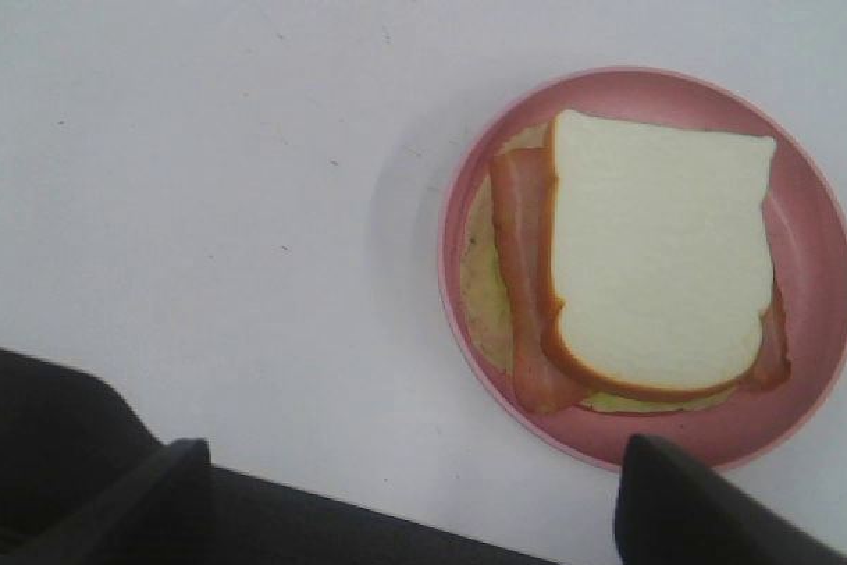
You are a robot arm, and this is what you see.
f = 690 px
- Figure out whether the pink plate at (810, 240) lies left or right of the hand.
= right
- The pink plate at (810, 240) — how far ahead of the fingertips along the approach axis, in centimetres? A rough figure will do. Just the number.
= 24
